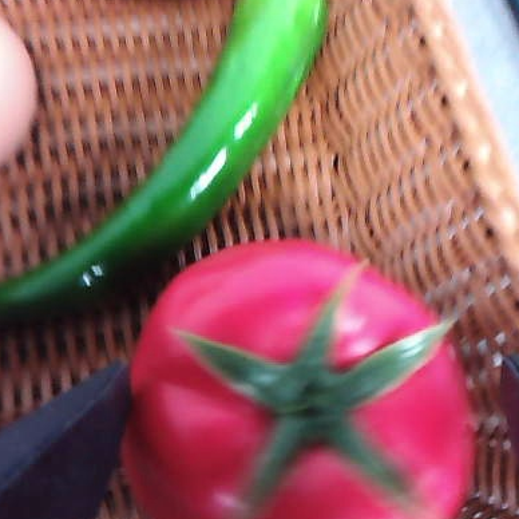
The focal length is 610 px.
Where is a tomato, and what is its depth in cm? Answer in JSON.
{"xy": [365, 472], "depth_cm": 10.9}
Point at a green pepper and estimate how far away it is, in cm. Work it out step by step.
Pixel: (270, 48)
Edge pixels: (18, 320), (325, 1)
Size in pixels = sqrt((325 - 18)^2 + (320 - 1)^2) = 443 px
Physical size: about 14.2 cm
Depth = focal length * physical size / size in pixels = 610 * 14.2 / 443 = 19.6 cm
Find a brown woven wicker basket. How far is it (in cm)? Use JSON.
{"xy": [383, 167], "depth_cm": 20.0}
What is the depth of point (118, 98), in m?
0.221
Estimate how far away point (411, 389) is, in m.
0.115
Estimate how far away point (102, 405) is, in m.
0.108
